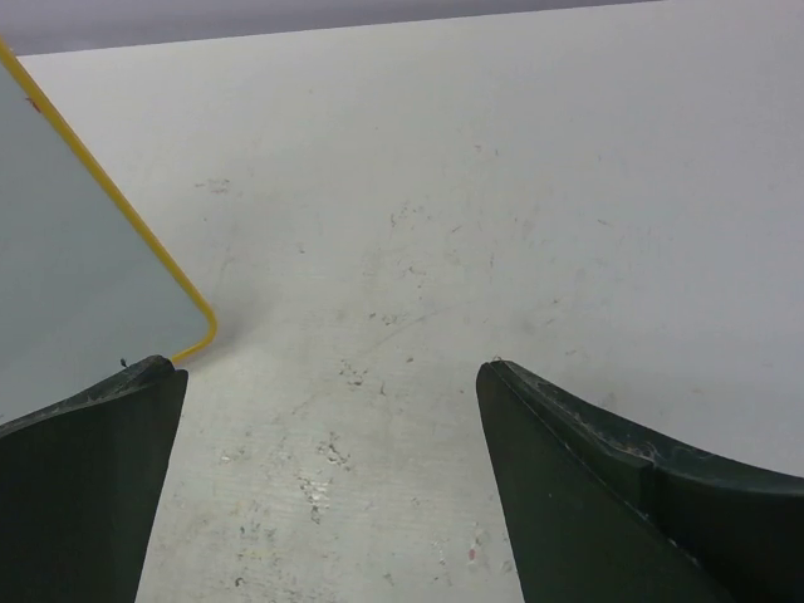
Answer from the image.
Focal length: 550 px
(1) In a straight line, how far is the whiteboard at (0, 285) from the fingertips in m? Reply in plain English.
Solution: Distance is 0.275 meters.
